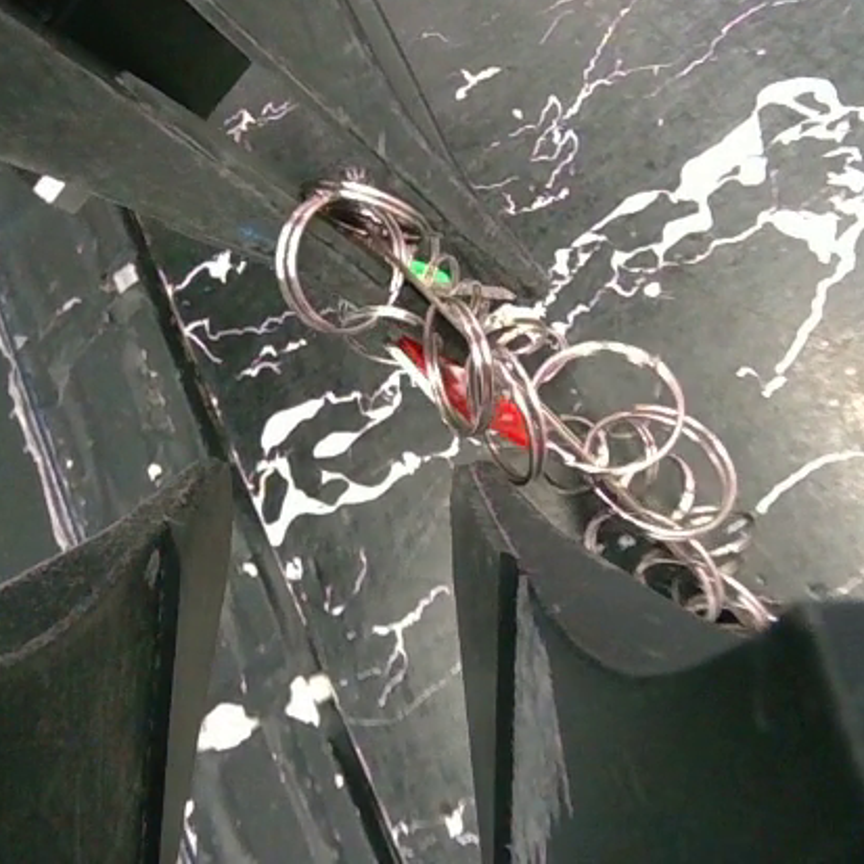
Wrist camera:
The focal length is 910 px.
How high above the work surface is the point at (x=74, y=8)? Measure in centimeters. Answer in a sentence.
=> Its height is 16.6 centimeters.
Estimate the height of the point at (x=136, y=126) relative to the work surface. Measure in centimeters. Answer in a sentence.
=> It's 16.8 centimeters up.
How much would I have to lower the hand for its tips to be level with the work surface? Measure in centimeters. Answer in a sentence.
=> I'd estimate 13.3 centimeters.
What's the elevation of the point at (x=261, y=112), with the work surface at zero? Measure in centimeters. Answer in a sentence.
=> It's 0.0 centimeters up.
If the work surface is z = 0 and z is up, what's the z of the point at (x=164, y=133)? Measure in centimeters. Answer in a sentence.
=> Its height is 16.5 centimeters.
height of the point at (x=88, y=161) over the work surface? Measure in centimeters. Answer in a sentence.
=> It's 17.0 centimeters up.
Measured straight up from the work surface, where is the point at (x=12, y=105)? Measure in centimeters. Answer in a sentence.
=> It's 18.2 centimeters up.
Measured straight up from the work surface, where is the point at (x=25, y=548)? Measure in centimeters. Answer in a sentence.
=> It's 0.0 centimeters up.
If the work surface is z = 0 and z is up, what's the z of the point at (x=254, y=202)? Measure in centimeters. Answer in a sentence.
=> Its height is 15.2 centimeters.
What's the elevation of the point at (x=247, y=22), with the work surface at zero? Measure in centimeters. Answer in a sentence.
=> Its height is 16.6 centimeters.
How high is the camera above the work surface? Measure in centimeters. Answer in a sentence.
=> The camera is at 26.8 centimeters.
